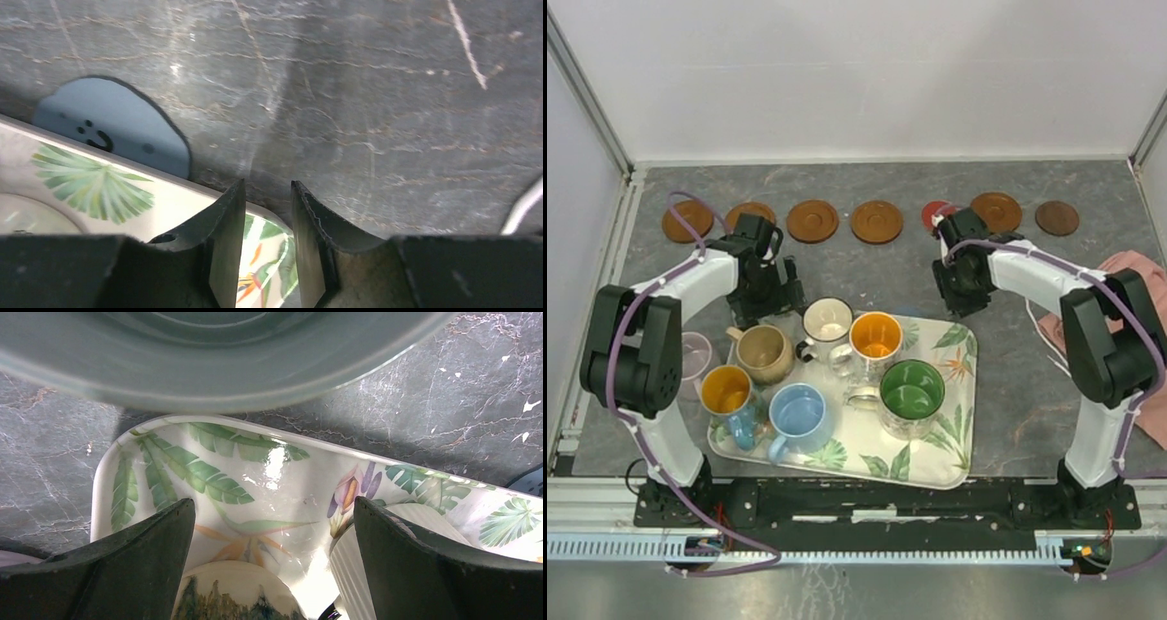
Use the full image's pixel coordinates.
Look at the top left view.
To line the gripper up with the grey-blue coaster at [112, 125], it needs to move 9 centimetres left.
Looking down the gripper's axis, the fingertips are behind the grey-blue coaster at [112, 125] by 3 centimetres.
